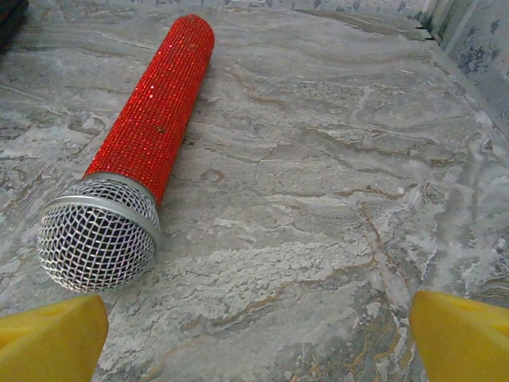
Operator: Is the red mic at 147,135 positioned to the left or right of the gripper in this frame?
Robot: left
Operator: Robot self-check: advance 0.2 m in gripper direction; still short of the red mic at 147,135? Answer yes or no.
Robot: no
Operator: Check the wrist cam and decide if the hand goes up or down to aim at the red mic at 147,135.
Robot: up
